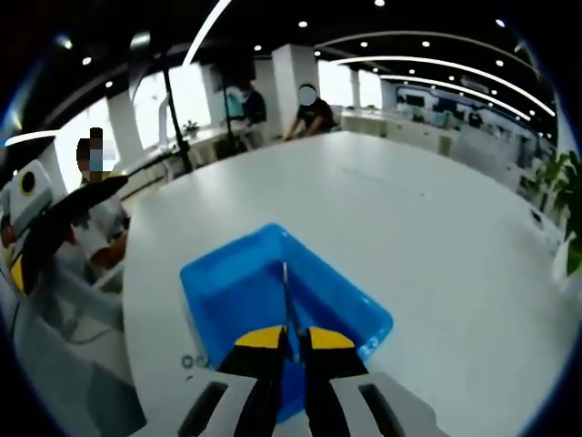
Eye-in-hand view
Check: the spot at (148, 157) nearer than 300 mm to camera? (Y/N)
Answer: N
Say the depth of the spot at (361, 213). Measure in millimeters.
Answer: About 316 mm from the camera.
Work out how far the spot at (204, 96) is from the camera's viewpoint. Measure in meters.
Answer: That's 2.809 m.
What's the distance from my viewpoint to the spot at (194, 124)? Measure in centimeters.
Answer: 224.7 cm from the camera.
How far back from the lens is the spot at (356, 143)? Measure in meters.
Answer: The depth is 0.761 m.
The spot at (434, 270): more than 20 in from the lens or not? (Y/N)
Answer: N
